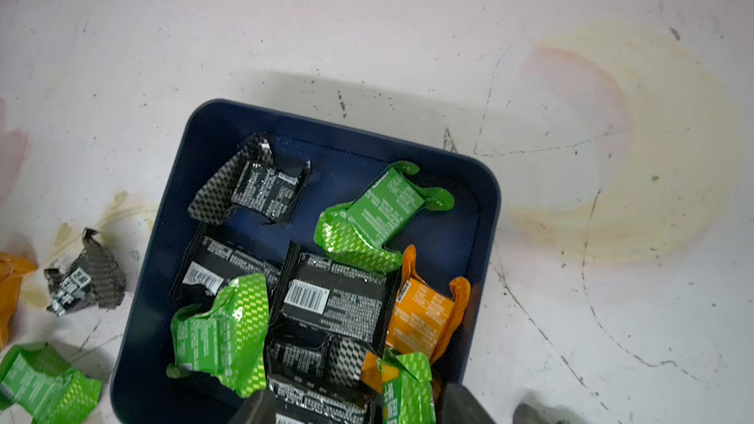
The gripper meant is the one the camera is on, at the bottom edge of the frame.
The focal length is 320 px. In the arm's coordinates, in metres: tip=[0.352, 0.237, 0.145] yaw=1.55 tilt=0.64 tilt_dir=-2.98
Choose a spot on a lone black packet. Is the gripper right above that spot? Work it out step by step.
Lone black packet: at (261, 184)
Spot straight below the gripper: (380, 344)
Gap right in the picture: about -0.083 m
Gap up in the picture: about 0.095 m
Picture right, in the arm's axes = (cos(yaw), sin(yaw)) = (cos(1.55), sin(1.55)) = (0.021, 1.000)
Picture up, in the arm's axes = (-sin(yaw), cos(yaw)) = (-1.000, 0.021)
Move = gap right * picture right + gap up * picture up = -0.083 * (0.021, 1.000) + 0.095 * (-1.000, 0.021) = (-0.097, -0.081) m
Target = tip + move = (0.352, 0.237) + (-0.097, -0.081) = (0.255, 0.156) m
Distance to move = sqrt((-0.097)^2 + (-0.081)^2) = 0.126 m
Lined up (within 0.02 m)? 0.126 >= 0.02, so no
